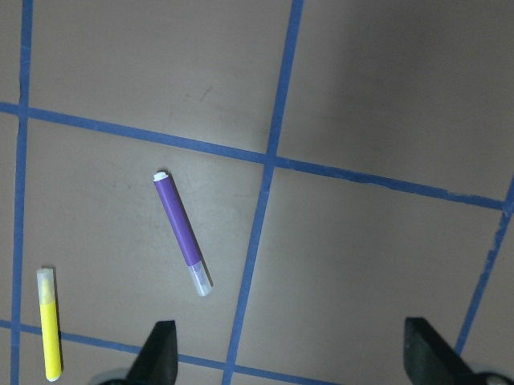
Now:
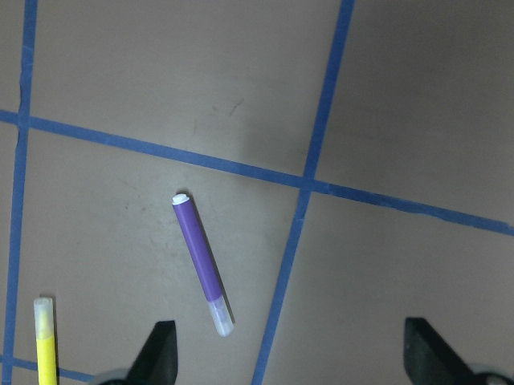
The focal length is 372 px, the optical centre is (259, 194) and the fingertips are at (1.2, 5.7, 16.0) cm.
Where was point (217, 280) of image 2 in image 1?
[195, 247]
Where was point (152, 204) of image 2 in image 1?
[137, 182]
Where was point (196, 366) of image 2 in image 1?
[181, 327]
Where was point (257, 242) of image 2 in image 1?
[229, 213]
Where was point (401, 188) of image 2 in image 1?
[352, 161]
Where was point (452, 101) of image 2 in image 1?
[393, 83]
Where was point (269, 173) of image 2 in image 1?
[237, 151]
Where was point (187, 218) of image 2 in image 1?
[167, 194]
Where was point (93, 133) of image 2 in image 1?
[84, 121]
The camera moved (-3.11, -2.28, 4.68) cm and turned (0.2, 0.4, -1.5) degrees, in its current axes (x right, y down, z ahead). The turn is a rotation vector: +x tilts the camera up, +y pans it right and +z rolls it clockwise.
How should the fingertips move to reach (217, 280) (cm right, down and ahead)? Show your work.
Same point in image 1: (195, 247)
Lens distortion: small
Without the rotation = (195, 247) rotated by (-0.2, -0.4, 1.5) degrees = (191, 247)
Disparity in y = 247 − 280 = -33 px
Pixels from centre = 247 − 194 = 53 px
Depth = (focal length × move down − pixels from centre × move ahead) / disparity = (372 × (-2.28) − 53 × 4.68) / (-33) = (-848.16 − 248.04) / (-33) = -1096.2 / (-33) = 33.2 cm
Right of the camera = (x − centre x) × depth / focal length = (217 − 259) × 33.2 / 372 = -3.7 cm
Down from the camera = (y − centre y) × depth / focal length = (280 − 194) × 33.2 / 372 = 7.7 cm
Offset = (right, down, depth) − fingertips = (-3.7, 7.7, 33.2) − (1.2, 5.7, 16.0) = (-4.9, 2.0, 17.2) cm
Would closing now pinch that exact spot? no
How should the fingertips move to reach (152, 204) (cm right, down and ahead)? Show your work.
Same point in image 1: (137, 182)
Lens distortion: small
Without the rotation = (137, 182) rotated by (-0.2, -0.4, 1.5) degrees = (134, 180)
Disparity in y = 180 − 204 = -24 px
Pixels from centre = 180 − 194 = -14 px
Depth = (focal length × move down − pixels from centre × move ahead) / disparity = (372 × (-2.28) − (-14) × 4.68) / (-24) = (-848.16 − (-65.52)) / (-24) = -782.64 / (-24) = 32.6 cm
Right of the camera = (x − centre x) × depth / focal length = (152 − 259) × 32.6 / 372 = -9.4 cm
Down from the camera = (y − centre y) × depth / focal length = (204 − 194) × 32.6 / 372 = 0.9 cm
Offset = (right, down, depth) − fingertips = (-9.4, 0.9, 32.6) − (1.2, 5.7, 16.0) = (-10.6, -4.8, 16.6) cm
Would closing now pinch that exact spot? no
